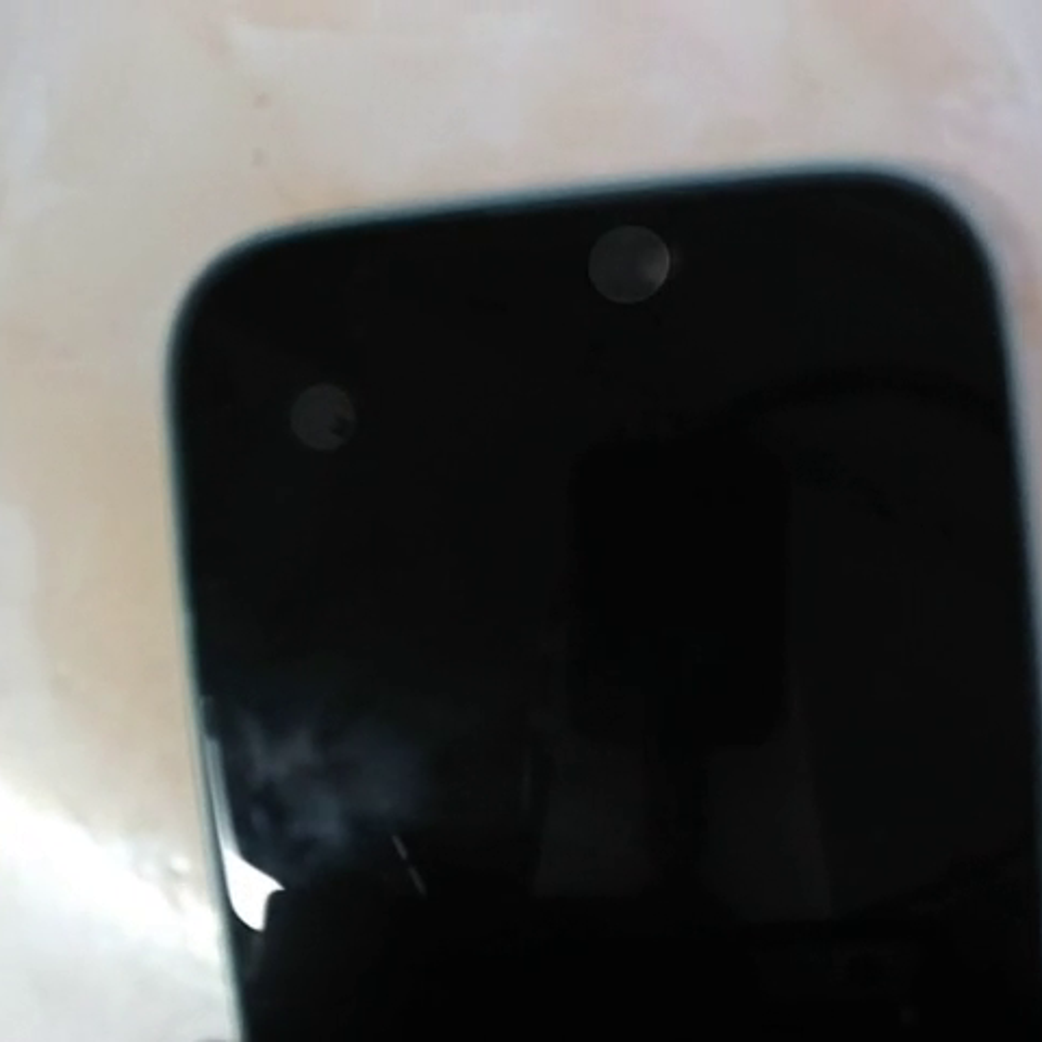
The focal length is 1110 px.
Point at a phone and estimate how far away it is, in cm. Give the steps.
Pixel: (606, 548)
Edges: (195, 655), (1029, 597)
Apparent span = √((1029 - 195)² + (655 - 597)²) = 836 px
Actual span ≈ 7.5 cm
Depth = focal length × actual span / apparent span = 1110 × 7.5 / 836 = 10.0 cm
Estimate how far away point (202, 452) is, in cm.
9.6
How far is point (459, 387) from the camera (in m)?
0.10
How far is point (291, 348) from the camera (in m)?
0.10
